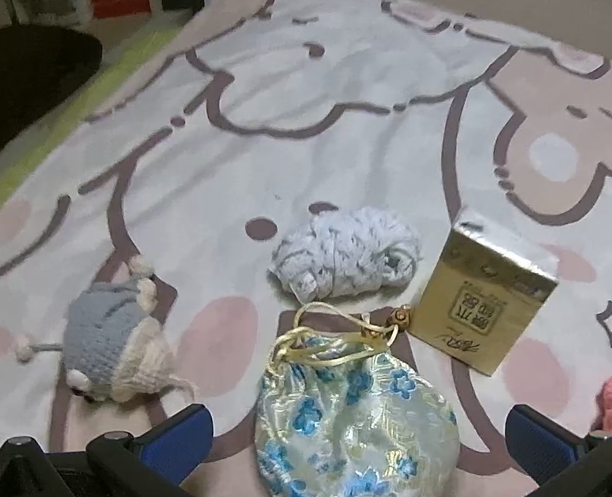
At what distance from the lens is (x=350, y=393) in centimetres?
18.5

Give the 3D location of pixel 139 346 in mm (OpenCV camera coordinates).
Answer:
(-78, 43, 193)

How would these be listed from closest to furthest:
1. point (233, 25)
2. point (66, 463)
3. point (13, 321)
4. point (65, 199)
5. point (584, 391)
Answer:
point (66, 463), point (584, 391), point (13, 321), point (65, 199), point (233, 25)

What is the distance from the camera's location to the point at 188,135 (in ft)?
1.136

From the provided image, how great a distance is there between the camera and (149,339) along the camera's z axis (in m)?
0.200

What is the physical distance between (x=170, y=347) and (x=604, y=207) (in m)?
0.329

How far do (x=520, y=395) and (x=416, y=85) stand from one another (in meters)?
0.301

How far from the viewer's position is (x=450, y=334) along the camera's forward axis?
21.5cm

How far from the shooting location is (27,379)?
0.209 metres

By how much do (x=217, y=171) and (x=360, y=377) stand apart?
19.3 centimetres

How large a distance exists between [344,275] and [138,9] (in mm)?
1380

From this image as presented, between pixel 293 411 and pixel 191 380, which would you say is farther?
pixel 191 380

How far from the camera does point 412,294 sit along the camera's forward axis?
250 mm

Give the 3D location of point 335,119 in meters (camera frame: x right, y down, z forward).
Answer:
(0.022, -0.108, 0.359)

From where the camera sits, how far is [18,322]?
0.231 m

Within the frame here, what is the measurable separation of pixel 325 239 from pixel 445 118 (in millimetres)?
198

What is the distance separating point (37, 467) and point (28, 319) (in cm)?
19.6

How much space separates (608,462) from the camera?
2.66 inches

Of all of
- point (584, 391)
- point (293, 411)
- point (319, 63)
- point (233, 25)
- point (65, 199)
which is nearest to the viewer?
point (293, 411)

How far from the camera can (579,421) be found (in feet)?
0.639

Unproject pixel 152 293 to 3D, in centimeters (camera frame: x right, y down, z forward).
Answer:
(-9.0, 2.4, 24.6)

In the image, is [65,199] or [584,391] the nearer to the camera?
[584,391]

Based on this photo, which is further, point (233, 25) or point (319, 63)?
point (233, 25)
